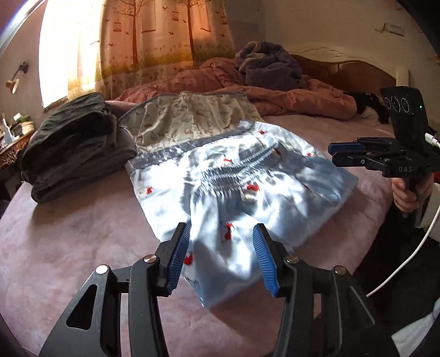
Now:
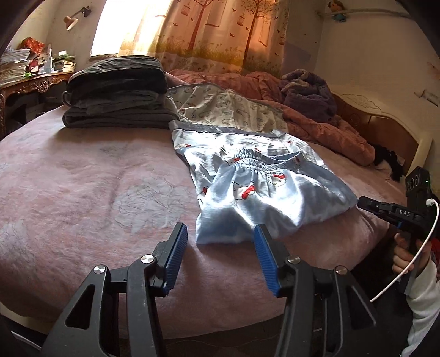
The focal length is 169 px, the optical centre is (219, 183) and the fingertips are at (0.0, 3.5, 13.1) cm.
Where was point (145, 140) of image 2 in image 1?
[107, 197]
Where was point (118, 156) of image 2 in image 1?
[88, 229]
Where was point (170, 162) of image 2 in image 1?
[133, 222]
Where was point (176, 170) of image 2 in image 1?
[140, 233]
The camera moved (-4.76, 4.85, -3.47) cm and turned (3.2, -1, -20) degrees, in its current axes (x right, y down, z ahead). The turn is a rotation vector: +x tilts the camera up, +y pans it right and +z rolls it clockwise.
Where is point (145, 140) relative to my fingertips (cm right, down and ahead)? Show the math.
In image 1: (107, 197)
Lens distortion: too large to triangulate
Depth by eye ≈ 27.1 cm
Right of the camera ≈ -13.1 cm
Down from the camera ≈ -7.6 cm
From the fingertips = (right, down, depth) - fingertips = (-13.1, -7.6, 27.1) - (0.0, 3.5, 13.1) = (-13.1, -11.1, 14.0) cm
If I closed now, would that point be between the fingertips? no
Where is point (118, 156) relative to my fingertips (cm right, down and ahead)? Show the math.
In image 1: (88, 229)
Lens distortion: too large to triangulate
Depth by eye ≈ 20.7 cm
Right of the camera ≈ -14.2 cm
Down from the camera ≈ -3.8 cm
From the fingertips = (right, down, depth) - fingertips = (-14.2, -3.8, 20.7) - (0.0, 3.5, 13.1) = (-14.2, -7.3, 7.6) cm
If I closed now, would that point be between the fingertips? no
